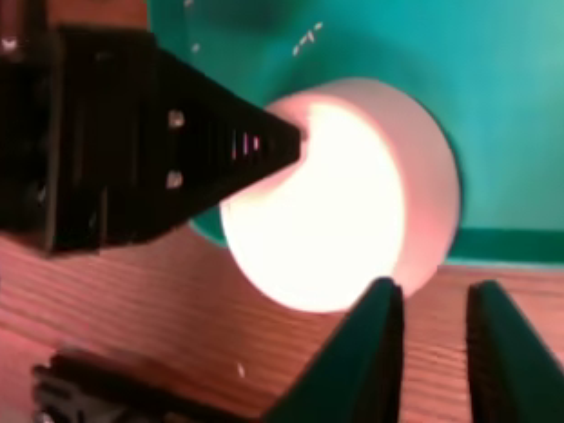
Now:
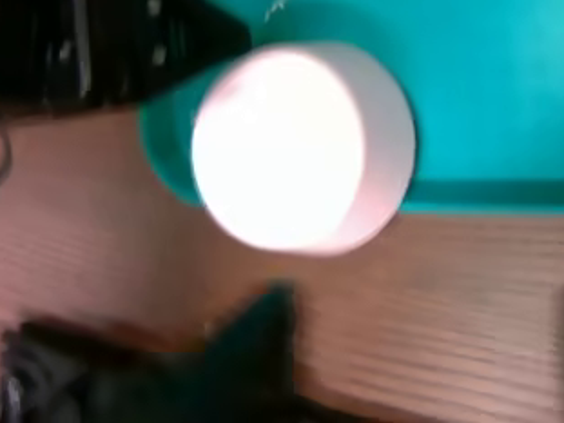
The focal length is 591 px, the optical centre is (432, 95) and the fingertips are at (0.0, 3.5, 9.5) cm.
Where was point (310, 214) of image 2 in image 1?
[345, 278]
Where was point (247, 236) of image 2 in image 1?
[281, 300]
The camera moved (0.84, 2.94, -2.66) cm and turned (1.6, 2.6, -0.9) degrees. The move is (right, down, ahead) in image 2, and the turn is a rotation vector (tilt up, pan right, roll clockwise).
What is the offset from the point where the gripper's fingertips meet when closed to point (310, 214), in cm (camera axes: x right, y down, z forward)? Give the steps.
Match in image 1: (345, 278)
Lens distortion: small
Without the rotation = (345, 278) rotated by (-1.6, -2.6, 0.9) degrees = (313, 296)
Parallax in y = 296 - 214 = 82 px
Pixels from centre = 296 - 95 = 201 px
Depth = (focal length * move down - pixels from centre * move ahead) / parallax = (591 * 2.94 - 201 * (-2.66)) / 82 = (1737.54 - (-534.66)) / 82 = 2272.2 / 82 = 27.7 cm
Right of the camera = (x - centre x) * depth / focal length = (310 - 432) * 27.7 / 591 = -5.7 cm
Down from the camera = (y - centre y) * depth / focal length = (214 - 95) * 27.7 / 591 = 5.6 cm
Offset = (right, down, depth) - fingertips = (-5.7, 5.6, 27.7) - (0.0, 3.5, 9.5) = (-5.7, 2.1, 18.2) cm
Between the fingers? no
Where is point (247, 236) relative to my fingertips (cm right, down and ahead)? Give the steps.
Match in image 1: (281, 300)
Lens distortion: small
Without the rotation = (281, 300) rotated by (-1.6, -2.6, 0.9) degrees = (247, 319)
Parallax in y = 319 - 236 = 83 px
Pixels from centre = 319 - 95 = 224 px
Depth = (focal length * move down - pixels from centre * move ahead) / parallax = (591 * 2.94 - 224 * (-2.66)) / 83 = (1737.54 - (-595.84)) / 83 = 2333.38 / 83 = 28.1 cm
Right of the camera = (x - centre x) * depth / focal length = (247 - 432) * 28.1 / 591 = -8.8 cm
Down from the camera = (y - centre y) * depth / focal length = (236 - 95) * 28.1 / 591 = 6.7 cm
Offset = (right, down, depth) - fingertips = (-8.8, 6.7, 28.1) - (0.0, 3.5, 9.5) = (-8.8, 3.2, 18.6) cm
Between the fingers? no
